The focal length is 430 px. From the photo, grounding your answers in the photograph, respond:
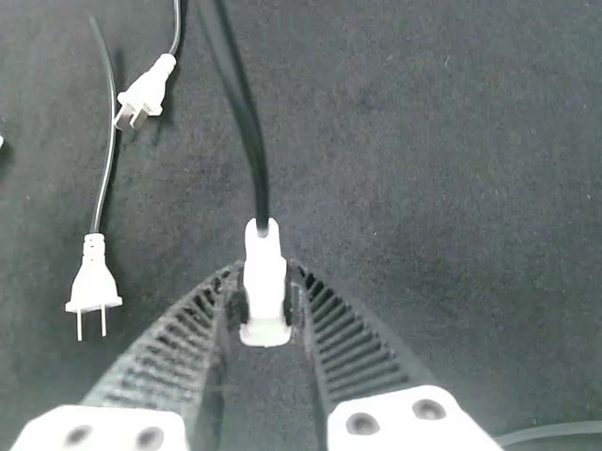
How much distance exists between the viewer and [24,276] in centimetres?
22.3

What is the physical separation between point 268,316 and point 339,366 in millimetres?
38

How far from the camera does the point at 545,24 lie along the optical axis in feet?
0.766

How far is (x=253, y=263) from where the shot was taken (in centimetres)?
12.3

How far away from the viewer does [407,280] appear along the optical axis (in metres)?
0.204

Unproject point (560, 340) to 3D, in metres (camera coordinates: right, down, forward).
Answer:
(0.117, 0.054, 0.190)

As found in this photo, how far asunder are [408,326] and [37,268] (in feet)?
0.625

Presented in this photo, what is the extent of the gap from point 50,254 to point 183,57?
13.2 cm

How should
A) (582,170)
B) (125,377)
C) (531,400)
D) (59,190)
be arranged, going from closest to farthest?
(125,377), (531,400), (582,170), (59,190)

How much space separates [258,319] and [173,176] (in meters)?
0.131

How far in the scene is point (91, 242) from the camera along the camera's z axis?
216 mm

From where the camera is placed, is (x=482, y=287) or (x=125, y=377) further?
(x=482, y=287)

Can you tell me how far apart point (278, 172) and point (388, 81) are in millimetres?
78

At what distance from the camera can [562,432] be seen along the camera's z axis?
18.1cm

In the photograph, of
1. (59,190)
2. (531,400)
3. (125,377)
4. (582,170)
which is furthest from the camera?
(59,190)

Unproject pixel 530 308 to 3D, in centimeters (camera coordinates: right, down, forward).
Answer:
(10.7, 4.1, 19.6)

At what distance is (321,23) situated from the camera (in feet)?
0.811

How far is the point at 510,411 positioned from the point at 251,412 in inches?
4.46

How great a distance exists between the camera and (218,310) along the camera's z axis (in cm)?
10.6

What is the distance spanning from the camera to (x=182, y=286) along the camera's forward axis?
0.702 ft

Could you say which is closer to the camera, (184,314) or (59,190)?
(184,314)

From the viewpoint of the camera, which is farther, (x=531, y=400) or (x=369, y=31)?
(x=369, y=31)

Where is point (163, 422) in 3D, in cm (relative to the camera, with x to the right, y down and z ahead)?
(-2.2, 3.4, 7.3)
